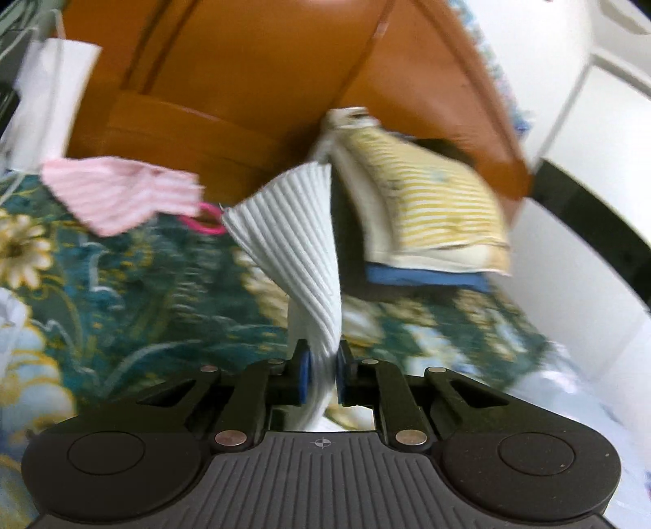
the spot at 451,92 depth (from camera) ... 558 millimetres
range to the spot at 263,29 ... 291 millimetres
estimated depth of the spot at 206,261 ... 296 millimetres
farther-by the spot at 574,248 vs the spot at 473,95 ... 623 millimetres
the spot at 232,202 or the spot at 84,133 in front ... the spot at 84,133
